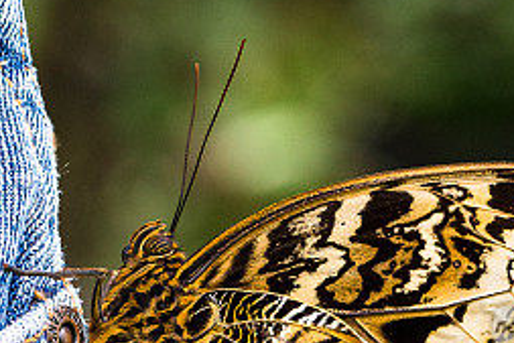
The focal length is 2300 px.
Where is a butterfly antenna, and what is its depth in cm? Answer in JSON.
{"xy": [206, 139], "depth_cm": 34.5}
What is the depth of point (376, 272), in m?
0.334
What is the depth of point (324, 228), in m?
0.334
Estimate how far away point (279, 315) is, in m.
0.334
